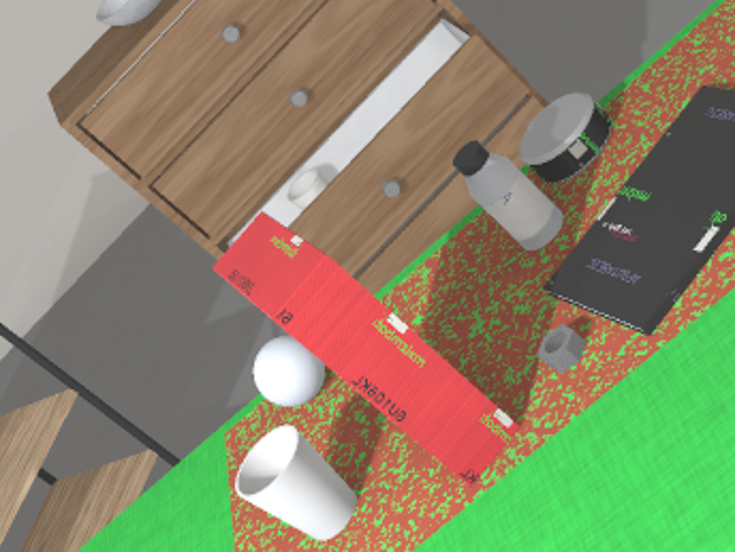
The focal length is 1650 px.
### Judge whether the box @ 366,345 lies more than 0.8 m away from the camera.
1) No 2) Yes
2)

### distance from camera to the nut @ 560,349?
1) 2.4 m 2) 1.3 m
2)

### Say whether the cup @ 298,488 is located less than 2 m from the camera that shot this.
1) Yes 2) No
1)

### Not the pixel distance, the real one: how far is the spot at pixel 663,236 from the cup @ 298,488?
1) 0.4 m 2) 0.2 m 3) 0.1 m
1)

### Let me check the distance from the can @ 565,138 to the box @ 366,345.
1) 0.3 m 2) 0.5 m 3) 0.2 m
1)

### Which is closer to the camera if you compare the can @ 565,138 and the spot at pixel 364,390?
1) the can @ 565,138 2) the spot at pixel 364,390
2)

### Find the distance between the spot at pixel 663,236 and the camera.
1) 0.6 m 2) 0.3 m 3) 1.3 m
3)

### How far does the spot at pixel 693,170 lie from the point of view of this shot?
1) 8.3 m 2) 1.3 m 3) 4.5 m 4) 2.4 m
2)

